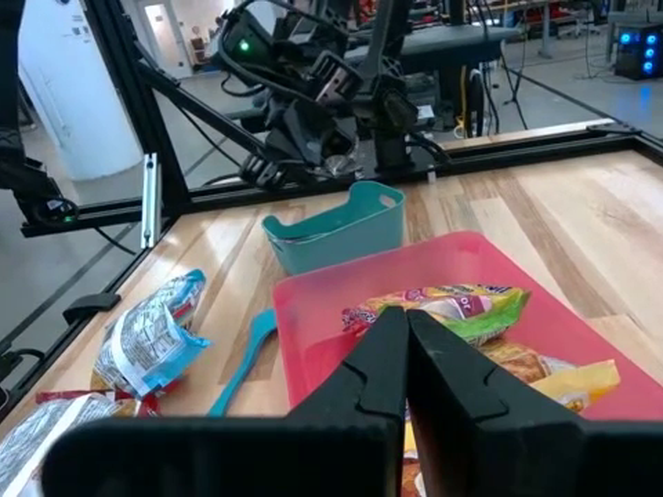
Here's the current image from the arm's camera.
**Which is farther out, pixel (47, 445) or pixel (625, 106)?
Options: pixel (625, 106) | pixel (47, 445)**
pixel (625, 106)

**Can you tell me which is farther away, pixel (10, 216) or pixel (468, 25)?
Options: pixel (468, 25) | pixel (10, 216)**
pixel (10, 216)

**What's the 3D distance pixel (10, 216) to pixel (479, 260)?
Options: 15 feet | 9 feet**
15 feet

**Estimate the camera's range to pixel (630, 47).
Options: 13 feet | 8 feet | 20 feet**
13 feet

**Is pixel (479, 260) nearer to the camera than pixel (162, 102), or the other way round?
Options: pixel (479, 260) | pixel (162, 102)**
pixel (479, 260)

